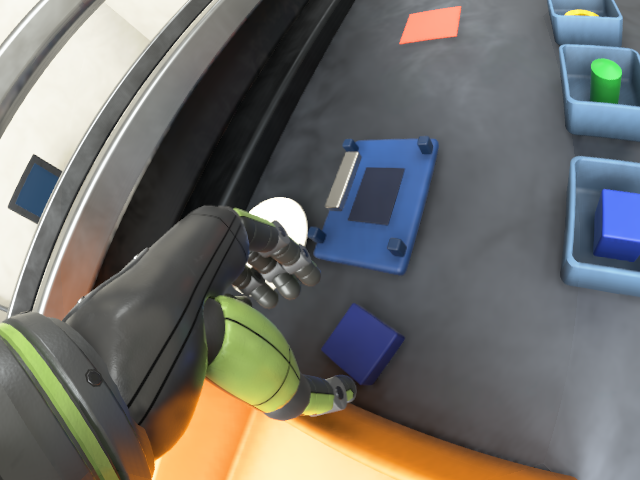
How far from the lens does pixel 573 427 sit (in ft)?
0.457

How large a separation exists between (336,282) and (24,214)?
2765 mm

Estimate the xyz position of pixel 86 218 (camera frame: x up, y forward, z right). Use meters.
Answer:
(0.020, 0.259, -0.221)

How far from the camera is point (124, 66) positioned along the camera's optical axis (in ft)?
8.815

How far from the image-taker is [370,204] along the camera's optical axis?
0.281 m

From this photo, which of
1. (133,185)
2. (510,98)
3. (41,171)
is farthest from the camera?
(41,171)

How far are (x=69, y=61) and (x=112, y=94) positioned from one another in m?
2.964

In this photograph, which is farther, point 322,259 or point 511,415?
point 322,259

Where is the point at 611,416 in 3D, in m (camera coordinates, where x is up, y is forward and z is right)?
(-0.110, 0.127, 0.181)

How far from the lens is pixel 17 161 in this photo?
2036mm

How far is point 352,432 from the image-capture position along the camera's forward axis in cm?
15.1

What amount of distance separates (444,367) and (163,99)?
35.9 centimetres

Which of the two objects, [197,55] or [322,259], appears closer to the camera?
[322,259]

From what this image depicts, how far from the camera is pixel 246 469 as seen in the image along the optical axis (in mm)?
242

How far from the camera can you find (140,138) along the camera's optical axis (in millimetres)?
291

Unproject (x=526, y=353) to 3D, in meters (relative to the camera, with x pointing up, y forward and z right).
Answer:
(-0.074, 0.178, 0.135)

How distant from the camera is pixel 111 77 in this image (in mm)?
2609

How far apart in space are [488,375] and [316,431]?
0.121 metres

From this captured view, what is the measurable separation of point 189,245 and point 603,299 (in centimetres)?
24.0

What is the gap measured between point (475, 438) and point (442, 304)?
9.9cm

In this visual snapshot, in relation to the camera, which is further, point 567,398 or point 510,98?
point 510,98

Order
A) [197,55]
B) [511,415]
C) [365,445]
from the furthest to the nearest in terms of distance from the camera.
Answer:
[197,55], [511,415], [365,445]

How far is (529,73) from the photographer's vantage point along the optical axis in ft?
0.836
